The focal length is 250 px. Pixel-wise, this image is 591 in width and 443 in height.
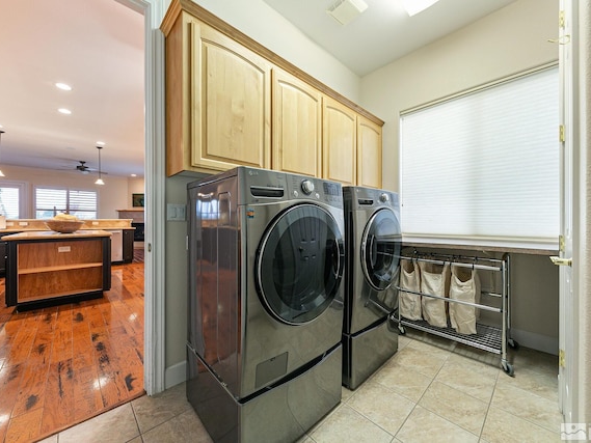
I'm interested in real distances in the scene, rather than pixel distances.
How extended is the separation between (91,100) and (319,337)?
13.9 ft

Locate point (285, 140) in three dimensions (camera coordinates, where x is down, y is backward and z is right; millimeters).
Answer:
(-582, -1799, -70)

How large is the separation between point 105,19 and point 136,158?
5122 millimetres

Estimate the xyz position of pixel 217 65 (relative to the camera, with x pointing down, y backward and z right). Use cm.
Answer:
(-89, -143, -44)

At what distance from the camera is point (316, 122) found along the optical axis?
2.06 meters

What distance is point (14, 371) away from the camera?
1760 millimetres

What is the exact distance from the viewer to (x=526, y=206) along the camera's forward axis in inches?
79.1

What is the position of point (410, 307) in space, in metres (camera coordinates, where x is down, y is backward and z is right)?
(0.80, -2.30, 1.08)

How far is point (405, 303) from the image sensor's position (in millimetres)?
2338

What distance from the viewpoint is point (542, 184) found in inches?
76.2

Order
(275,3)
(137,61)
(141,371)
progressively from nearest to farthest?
(141,371), (275,3), (137,61)

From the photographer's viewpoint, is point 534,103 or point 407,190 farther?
point 407,190

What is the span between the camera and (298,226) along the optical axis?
117cm

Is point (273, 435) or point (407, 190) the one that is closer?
point (273, 435)

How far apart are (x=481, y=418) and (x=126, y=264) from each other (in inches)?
258

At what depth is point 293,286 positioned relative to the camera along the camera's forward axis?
1.16 m

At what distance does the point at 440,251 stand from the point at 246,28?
2.60 m

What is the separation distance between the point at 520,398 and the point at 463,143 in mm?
2013

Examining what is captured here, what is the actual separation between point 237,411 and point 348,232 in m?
1.07

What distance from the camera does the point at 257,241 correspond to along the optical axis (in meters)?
1.03

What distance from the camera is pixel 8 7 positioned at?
1926 millimetres

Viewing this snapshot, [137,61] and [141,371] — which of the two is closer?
[141,371]

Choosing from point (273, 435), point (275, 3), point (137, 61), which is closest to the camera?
point (273, 435)
